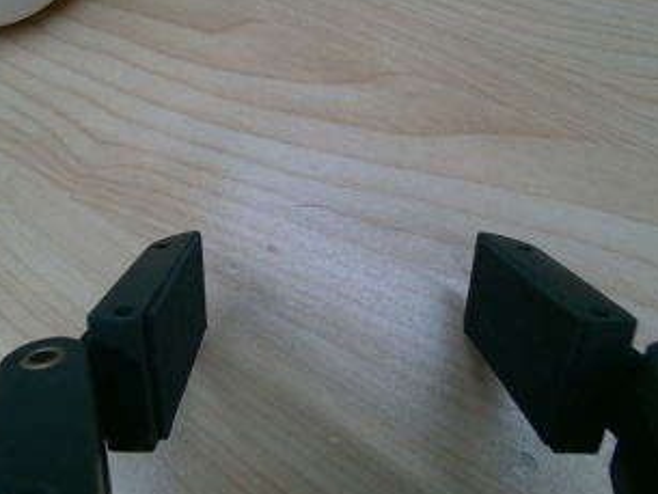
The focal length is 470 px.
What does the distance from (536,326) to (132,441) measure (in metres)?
0.064

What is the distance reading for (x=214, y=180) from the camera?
0.127 meters

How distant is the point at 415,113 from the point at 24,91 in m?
0.123

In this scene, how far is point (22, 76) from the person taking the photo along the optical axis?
14.6 centimetres

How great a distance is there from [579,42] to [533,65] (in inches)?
0.74

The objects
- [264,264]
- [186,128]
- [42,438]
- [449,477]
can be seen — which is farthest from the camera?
[186,128]

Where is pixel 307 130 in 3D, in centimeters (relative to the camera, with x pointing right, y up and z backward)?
(-0.6, 3.3, -13.5)

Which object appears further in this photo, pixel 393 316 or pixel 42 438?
pixel 393 316

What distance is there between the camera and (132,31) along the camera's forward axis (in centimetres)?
15.5

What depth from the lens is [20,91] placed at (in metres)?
0.143

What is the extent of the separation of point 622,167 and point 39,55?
18.1 cm

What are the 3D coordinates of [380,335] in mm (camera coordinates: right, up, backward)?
(12, -20, -107)

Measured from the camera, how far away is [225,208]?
123 millimetres

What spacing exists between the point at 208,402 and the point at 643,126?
136 millimetres

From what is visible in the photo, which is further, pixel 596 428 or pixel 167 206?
pixel 167 206

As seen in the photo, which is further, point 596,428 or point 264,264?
point 264,264

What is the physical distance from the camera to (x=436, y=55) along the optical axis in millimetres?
149

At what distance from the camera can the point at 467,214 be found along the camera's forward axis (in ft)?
0.400

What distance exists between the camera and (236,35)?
15.4 centimetres

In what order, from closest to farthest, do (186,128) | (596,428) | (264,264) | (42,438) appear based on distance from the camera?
(42,438), (596,428), (264,264), (186,128)

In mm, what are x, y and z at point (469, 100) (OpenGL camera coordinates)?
(41, 43, -140)

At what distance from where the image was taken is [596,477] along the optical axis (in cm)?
9.5

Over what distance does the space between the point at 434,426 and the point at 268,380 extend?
0.119ft
